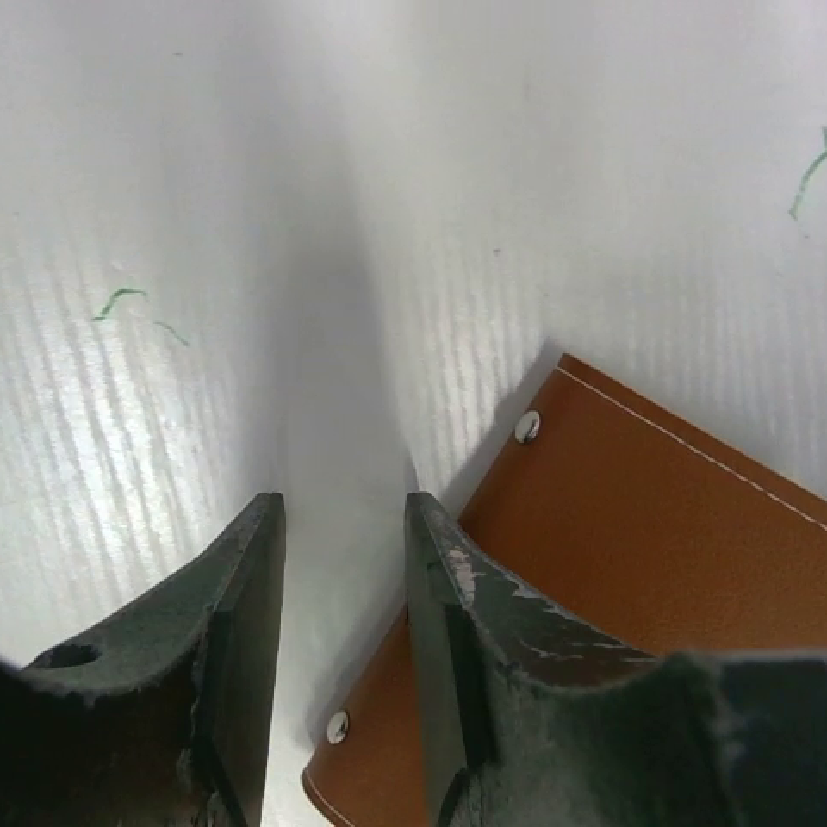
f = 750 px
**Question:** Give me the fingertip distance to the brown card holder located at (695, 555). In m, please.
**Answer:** 0.065 m

